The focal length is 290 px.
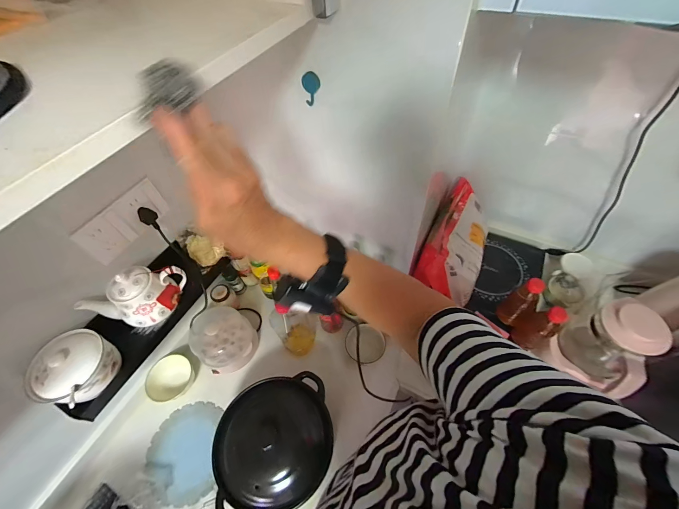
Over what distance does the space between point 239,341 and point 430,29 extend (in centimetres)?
77.3

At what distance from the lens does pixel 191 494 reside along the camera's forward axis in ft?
2.202

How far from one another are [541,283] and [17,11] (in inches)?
36.77

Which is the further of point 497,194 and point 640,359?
point 497,194

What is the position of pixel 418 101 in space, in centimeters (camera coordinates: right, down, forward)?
(10.8, -20.9, 40.2)

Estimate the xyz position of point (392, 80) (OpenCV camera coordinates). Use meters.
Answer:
(0.072, -0.237, 0.401)

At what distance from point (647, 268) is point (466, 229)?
53.8 cm

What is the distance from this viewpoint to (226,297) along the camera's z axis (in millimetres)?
857

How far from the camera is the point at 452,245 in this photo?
75.4cm

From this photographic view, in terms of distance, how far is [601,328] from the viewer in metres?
0.610

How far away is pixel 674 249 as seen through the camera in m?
0.773

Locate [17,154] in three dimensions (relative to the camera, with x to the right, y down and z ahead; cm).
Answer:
(-20.9, -6.5, 19.2)

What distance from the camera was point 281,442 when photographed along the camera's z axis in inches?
23.50

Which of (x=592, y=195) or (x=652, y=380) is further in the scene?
(x=592, y=195)

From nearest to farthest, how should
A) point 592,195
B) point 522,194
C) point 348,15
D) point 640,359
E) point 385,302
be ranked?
point 385,302
point 348,15
point 640,359
point 592,195
point 522,194

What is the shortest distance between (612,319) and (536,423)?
59.2 cm

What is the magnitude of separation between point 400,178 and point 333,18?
9.96 inches

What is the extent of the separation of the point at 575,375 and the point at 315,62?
0.848 meters

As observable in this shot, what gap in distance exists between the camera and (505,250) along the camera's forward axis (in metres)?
0.909

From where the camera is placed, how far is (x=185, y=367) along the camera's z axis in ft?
2.769

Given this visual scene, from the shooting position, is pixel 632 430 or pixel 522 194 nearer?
pixel 632 430

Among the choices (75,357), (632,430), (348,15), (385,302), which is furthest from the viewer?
(75,357)

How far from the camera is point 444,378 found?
10.19 inches
